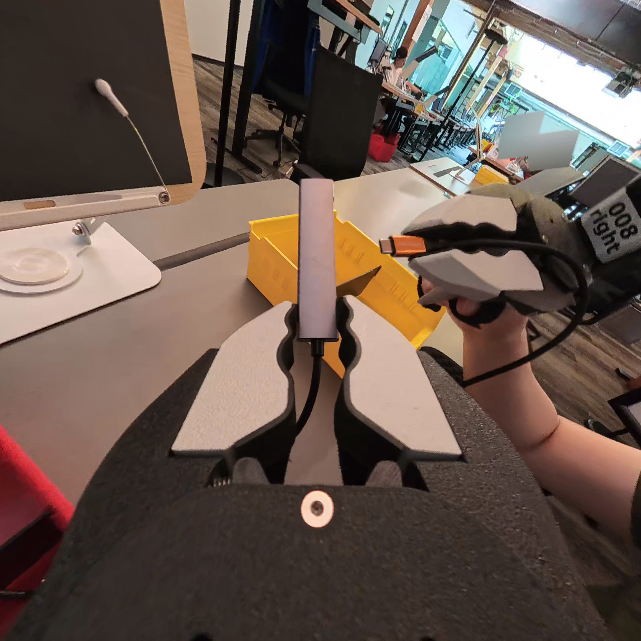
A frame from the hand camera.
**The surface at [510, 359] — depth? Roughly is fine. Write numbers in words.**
one foot

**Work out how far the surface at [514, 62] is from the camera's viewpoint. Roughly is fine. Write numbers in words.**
sixteen feet

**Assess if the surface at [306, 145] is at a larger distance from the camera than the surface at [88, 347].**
yes

